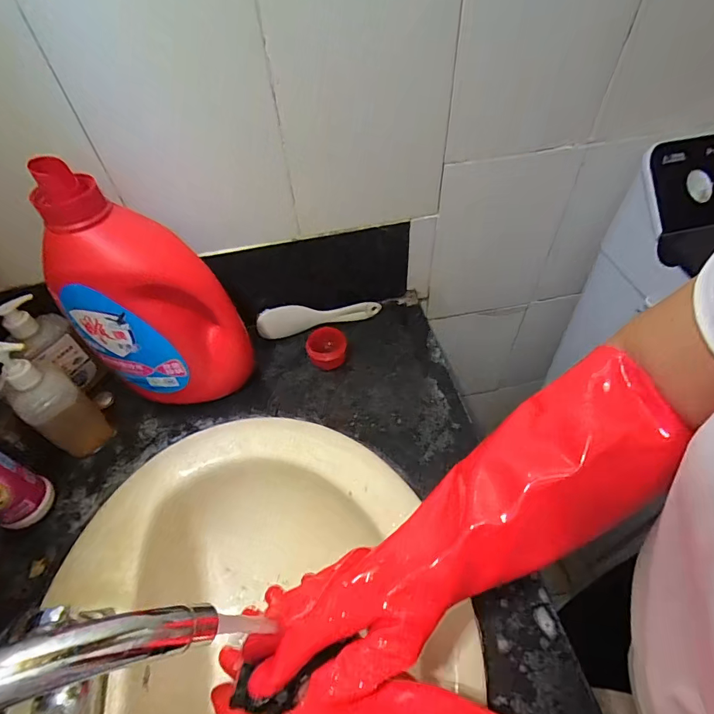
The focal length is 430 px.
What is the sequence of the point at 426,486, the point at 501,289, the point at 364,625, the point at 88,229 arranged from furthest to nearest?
the point at 501,289 > the point at 426,486 > the point at 88,229 > the point at 364,625

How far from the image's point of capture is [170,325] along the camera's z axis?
0.493 m

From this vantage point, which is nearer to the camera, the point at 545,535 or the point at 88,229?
the point at 545,535

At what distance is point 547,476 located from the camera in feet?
0.979

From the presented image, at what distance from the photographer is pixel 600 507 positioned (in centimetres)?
29.5

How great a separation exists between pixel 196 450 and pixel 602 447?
45.4cm

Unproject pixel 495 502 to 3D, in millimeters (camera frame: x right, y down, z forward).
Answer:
(99, 104, 304)

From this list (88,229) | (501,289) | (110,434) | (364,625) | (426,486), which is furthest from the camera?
(501,289)

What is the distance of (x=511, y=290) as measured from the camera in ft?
2.604

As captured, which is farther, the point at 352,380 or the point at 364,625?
the point at 352,380

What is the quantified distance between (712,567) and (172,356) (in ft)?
1.705

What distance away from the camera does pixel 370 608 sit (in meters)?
0.295

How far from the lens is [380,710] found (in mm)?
282

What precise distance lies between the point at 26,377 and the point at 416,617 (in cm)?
49.1

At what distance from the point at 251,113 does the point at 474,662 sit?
61.3 cm

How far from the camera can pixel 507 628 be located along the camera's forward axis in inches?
16.38

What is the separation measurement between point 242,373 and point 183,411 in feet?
0.354

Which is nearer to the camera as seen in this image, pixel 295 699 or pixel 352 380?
pixel 295 699

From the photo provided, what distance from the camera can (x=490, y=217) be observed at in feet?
2.147

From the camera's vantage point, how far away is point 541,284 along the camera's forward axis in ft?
2.604

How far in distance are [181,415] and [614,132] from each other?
0.717 metres

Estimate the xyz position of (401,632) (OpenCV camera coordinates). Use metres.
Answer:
(0.029, 0.183, 0.282)

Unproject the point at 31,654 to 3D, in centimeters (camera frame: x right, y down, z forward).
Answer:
(-13.5, 12.4, 17.7)
